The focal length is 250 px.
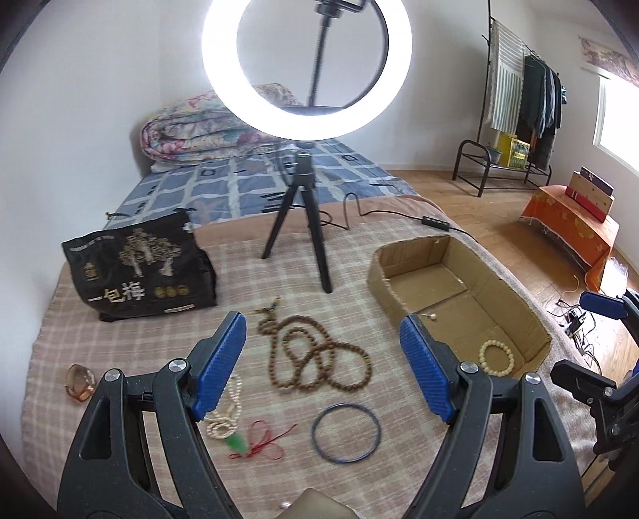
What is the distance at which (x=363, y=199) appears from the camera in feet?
1.99

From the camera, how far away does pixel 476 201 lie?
57.89 inches

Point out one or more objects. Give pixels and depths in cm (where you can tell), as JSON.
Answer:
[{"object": "cream bead bracelet", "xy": [496, 356]}, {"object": "amber ring", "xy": [81, 382]}, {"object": "black printed bag", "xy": [136, 268], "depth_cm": 26.6}, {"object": "long brown bead necklace", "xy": [316, 359]}, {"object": "open cardboard box", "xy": [383, 276]}, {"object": "blue bangle", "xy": [346, 438]}]

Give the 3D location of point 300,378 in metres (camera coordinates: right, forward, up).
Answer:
(-0.023, 0.252, -0.143)

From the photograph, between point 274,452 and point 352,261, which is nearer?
point 274,452

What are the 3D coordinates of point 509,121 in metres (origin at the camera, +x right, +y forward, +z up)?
(1.550, 1.345, 1.068)

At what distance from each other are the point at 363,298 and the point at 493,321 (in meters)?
0.21

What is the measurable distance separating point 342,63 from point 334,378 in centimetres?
169.9

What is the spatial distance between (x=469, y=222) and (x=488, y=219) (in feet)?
0.64

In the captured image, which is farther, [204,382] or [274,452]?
[274,452]

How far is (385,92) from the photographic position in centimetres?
26.7

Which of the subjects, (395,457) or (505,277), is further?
(505,277)

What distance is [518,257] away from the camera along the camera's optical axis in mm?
964

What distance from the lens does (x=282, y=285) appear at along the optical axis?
37.2cm

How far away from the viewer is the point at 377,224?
0.52m

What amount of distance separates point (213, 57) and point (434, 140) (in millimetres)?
2063

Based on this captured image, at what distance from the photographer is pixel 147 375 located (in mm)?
64

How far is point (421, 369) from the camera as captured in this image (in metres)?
0.08
